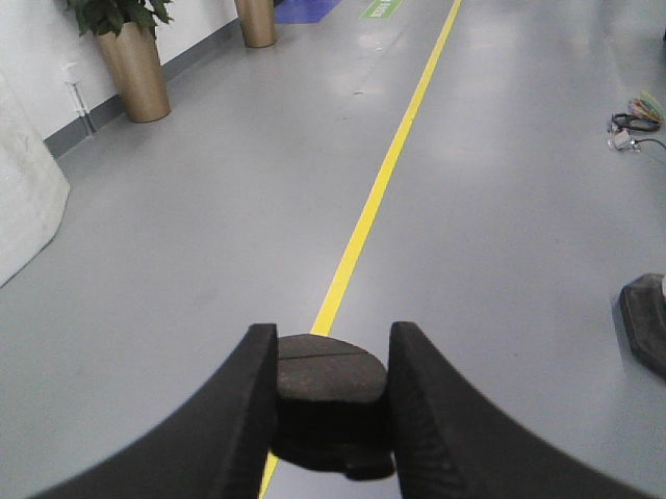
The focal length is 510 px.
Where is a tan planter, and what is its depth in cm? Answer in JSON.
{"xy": [130, 52], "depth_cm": 266.9}
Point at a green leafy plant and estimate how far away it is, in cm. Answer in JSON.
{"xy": [100, 16], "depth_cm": 250.3}
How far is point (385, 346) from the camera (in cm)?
142.9
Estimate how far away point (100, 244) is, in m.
1.954
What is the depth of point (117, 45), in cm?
263.3
